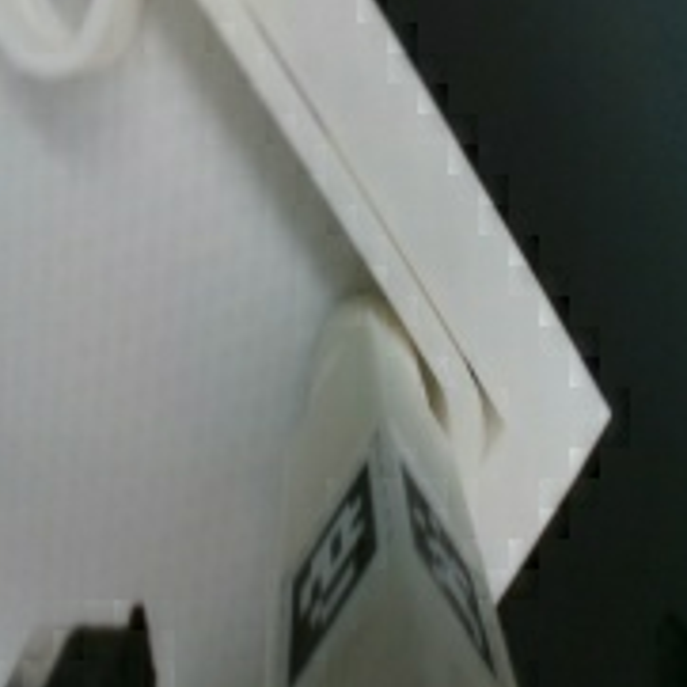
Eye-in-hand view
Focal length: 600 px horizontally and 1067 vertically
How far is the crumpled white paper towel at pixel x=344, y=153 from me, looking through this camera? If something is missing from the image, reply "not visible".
not visible
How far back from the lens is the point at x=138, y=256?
176 mm.
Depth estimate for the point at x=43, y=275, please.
177 mm.
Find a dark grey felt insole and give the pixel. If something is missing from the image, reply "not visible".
not visible
